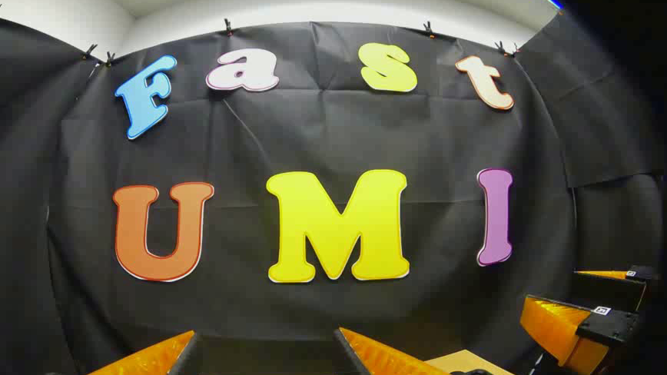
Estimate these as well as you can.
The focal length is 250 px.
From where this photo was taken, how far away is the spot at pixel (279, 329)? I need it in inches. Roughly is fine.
17 inches
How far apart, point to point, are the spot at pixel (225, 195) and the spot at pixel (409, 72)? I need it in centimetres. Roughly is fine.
64 centimetres
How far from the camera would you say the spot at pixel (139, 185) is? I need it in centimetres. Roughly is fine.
44 centimetres
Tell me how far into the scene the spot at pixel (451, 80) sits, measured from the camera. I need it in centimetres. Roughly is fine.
66 centimetres
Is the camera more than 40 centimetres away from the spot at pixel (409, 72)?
Yes
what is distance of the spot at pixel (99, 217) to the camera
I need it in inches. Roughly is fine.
15 inches
